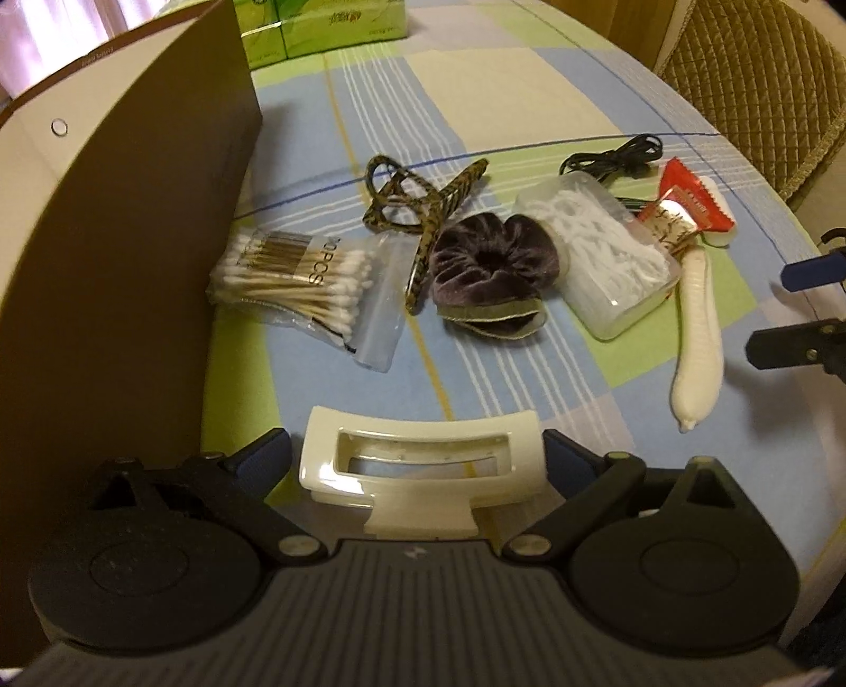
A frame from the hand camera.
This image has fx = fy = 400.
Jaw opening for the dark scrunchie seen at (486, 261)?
~5.6 cm.
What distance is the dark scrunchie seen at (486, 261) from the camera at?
~16.7 cm.
